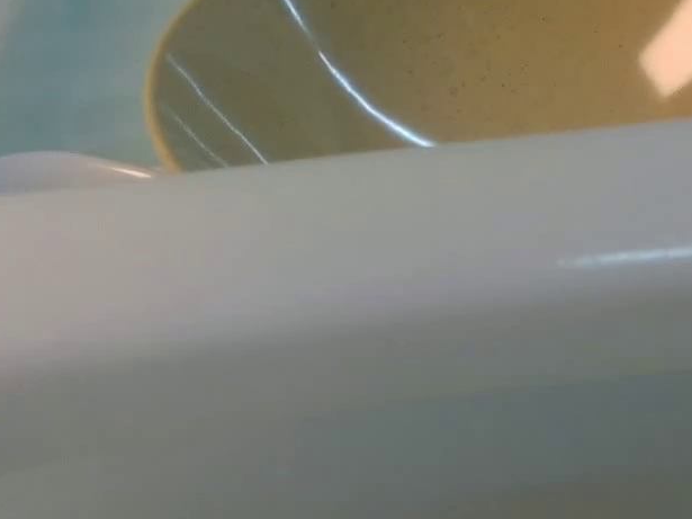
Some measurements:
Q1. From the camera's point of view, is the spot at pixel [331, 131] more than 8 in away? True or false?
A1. true

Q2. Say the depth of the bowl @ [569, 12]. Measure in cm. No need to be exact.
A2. 36 cm

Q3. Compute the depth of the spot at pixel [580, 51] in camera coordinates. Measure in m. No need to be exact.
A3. 0.36 m

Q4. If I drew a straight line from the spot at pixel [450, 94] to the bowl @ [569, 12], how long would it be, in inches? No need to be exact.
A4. 2 in

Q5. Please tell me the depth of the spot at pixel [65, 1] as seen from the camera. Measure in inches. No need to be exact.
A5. 21 in

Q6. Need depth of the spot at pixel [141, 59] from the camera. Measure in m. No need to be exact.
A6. 0.47 m

